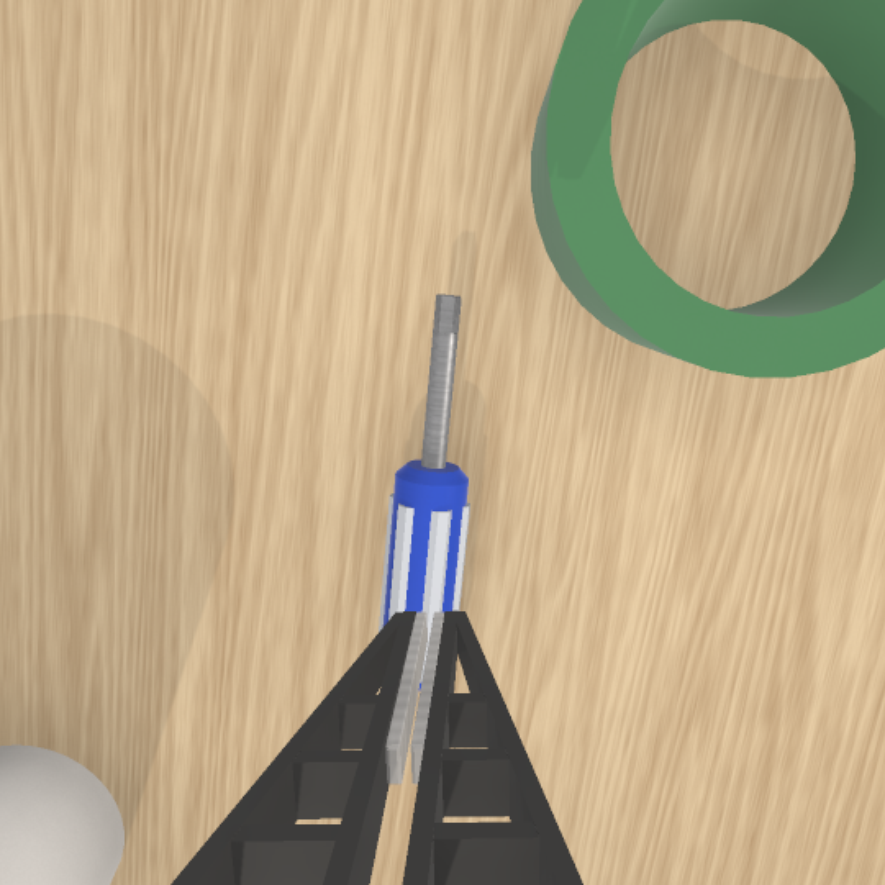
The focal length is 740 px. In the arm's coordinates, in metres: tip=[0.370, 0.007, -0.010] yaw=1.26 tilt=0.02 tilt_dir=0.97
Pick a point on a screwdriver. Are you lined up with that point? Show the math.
Screwdriver: pixel (430, 499)
Where the gripper would land: (451, 481)
Offset right in the picture ≈ -0.005 m
Offset up in the picture ≈ -0.004 m
Picture right, in the arm's axes = (cos(yaw), sin(yaw)) = (cos(1.26), sin(1.26)) = (0.306, 0.952)
Picture up, in the arm's axes = (-sin(yaw), cos(yaw)) = (-0.952, 0.306)
Move = offset right · picture right + offset up · picture up = -0.005 · (0.306, 0.952) + (-0.004) · (-0.952, 0.306) = (0.002, -0.006) m
Goal = tip + move = (0.370, 0.007) + (0.002, -0.006) = (0.372, 0.001) m
Distance to move = √(0.002² + (-0.006)²) = 0.006 m
Lined up (within 0.02 m)? 0.006 < 0.02, so yes
